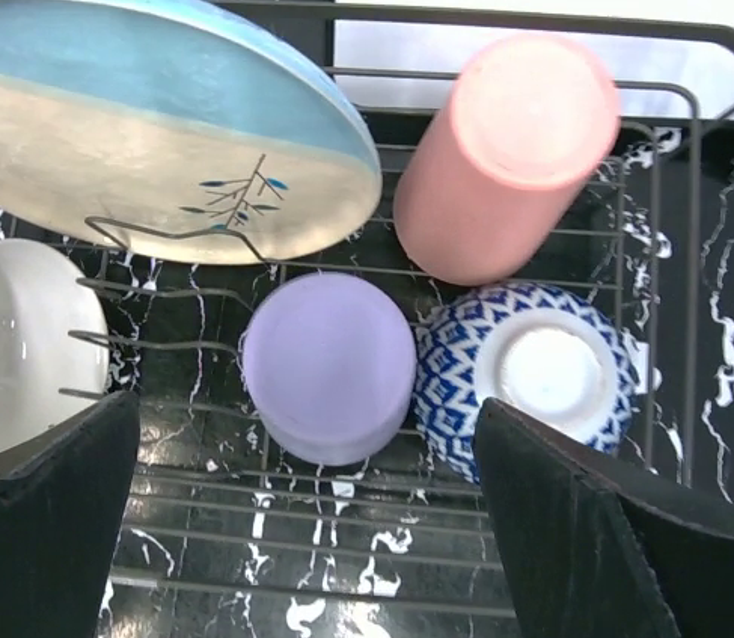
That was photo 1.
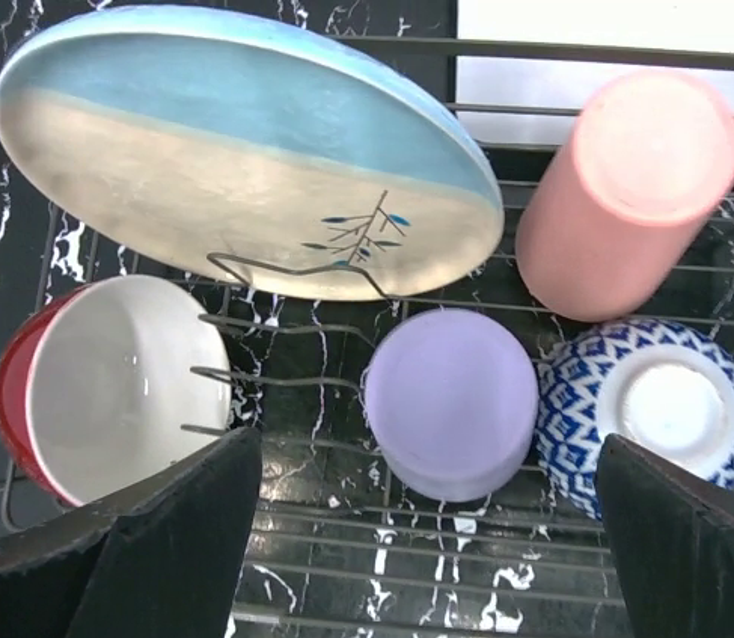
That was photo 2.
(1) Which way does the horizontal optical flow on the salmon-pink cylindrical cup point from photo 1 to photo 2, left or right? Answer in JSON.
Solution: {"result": "right"}
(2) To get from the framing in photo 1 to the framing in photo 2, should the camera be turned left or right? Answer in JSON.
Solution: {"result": "left"}
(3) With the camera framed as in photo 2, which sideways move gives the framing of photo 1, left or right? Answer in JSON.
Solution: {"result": "right"}
